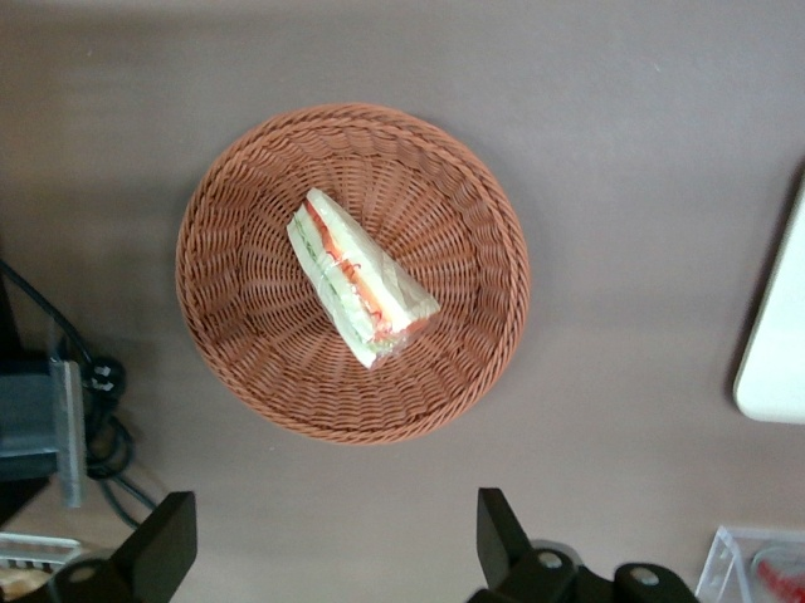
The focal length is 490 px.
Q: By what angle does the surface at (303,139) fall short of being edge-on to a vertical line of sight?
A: 31 deg.
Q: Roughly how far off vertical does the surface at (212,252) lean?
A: 29 deg.
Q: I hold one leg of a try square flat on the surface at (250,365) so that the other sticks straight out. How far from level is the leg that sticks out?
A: 32 deg.
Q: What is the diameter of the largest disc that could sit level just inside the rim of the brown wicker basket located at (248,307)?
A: 0.27m.
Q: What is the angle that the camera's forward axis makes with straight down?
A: 18 deg.
